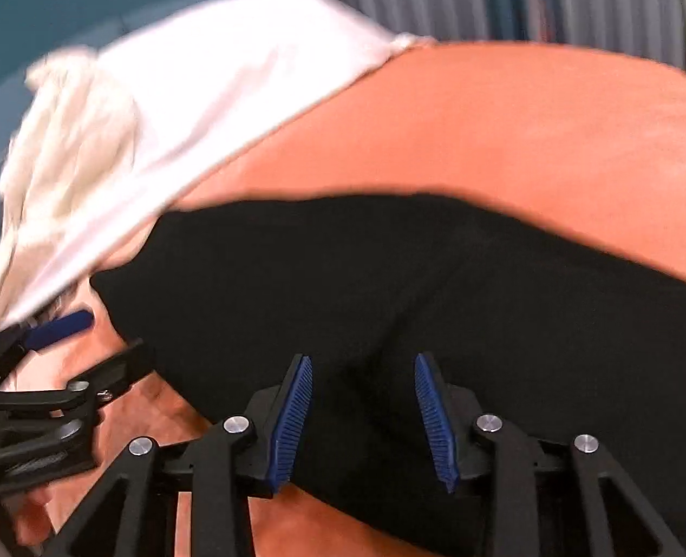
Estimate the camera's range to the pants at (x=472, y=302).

18.3 cm

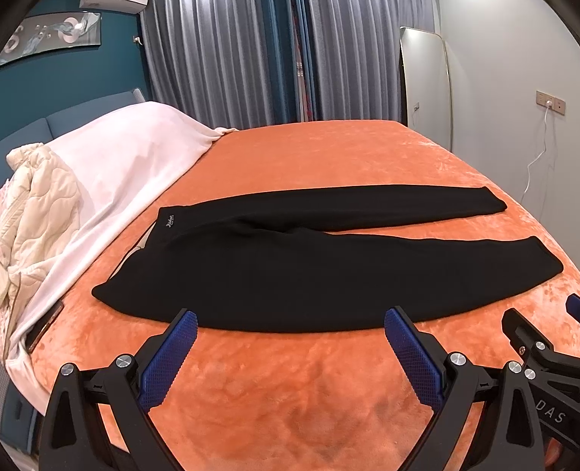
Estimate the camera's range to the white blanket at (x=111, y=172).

54.7 cm

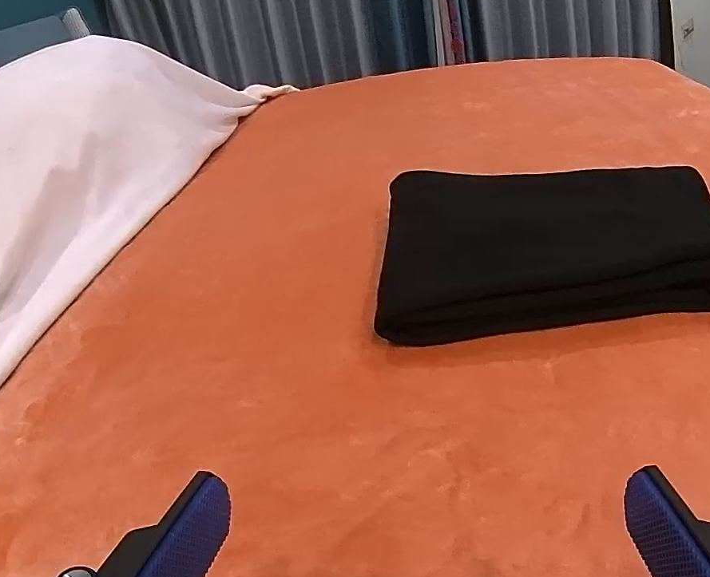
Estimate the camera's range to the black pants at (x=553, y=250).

33.7 cm

